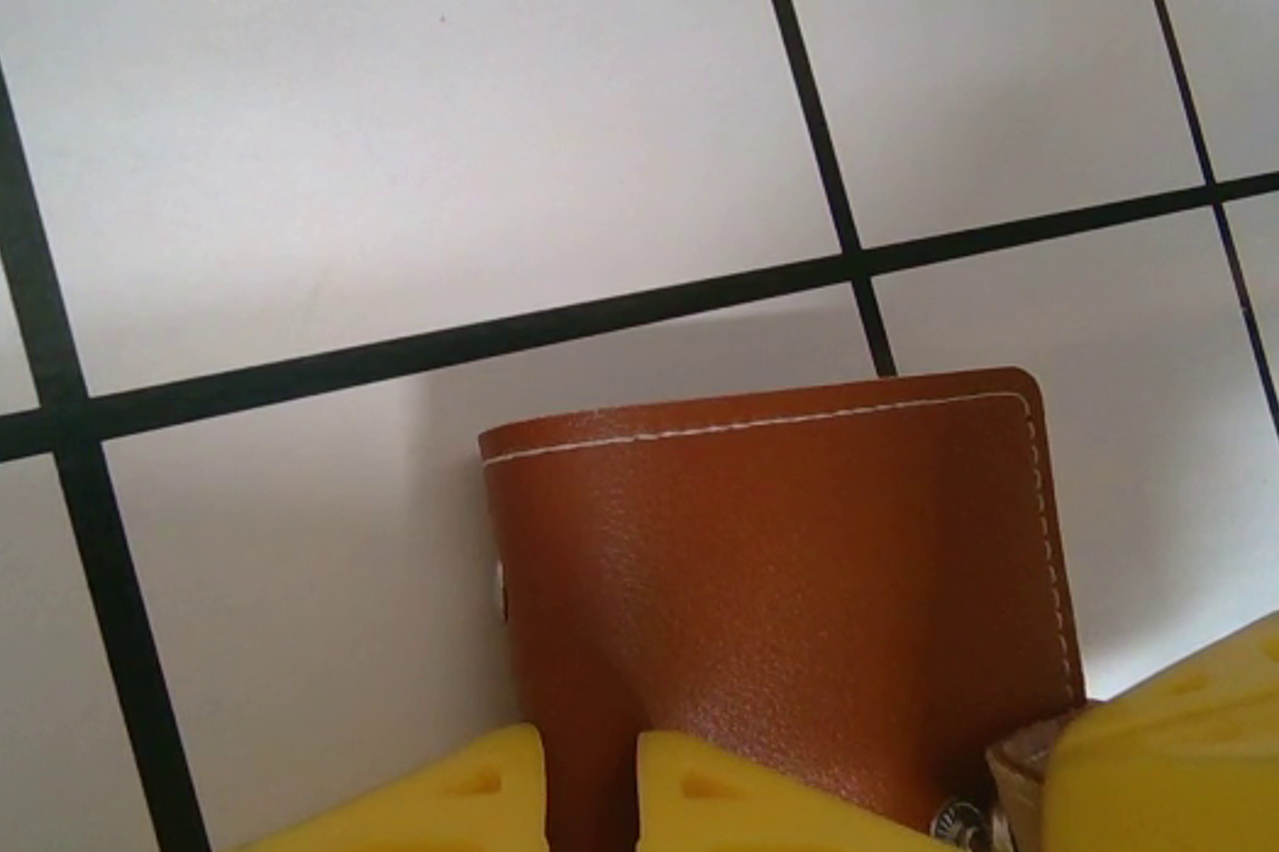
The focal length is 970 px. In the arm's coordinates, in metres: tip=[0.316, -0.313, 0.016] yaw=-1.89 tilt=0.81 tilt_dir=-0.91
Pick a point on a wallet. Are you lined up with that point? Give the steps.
Wallet: at (811, 582)
Spot straight below the gripper: (595, 782)
Offset right in the picture ~ 0.022 m
Offset up in the picture ~ 0.019 m
Picture right, in the arm's axes = (cos(yaw), sin(yaw)) = (cos(-1.89), sin(-1.89)) = (-0.314, -0.949)
Picture up, in the arm's axes = (-sin(yaw), cos(yaw)) = (0.949, -0.314)
Move = offset right * picture right + offset up * picture up = 0.022 * (-0.314, -0.949) + 0.019 * (0.949, -0.314) = (0.011, -0.027) m
New position = tip + move = (0.316, -0.313) + (0.011, -0.027) = (0.327, -0.340) m
Distance to move = sqrt(0.011**2 + (-0.027)**2) = 0.029 m
Lined up (within 0.02 m)? 0.029 >= 0.02, so no
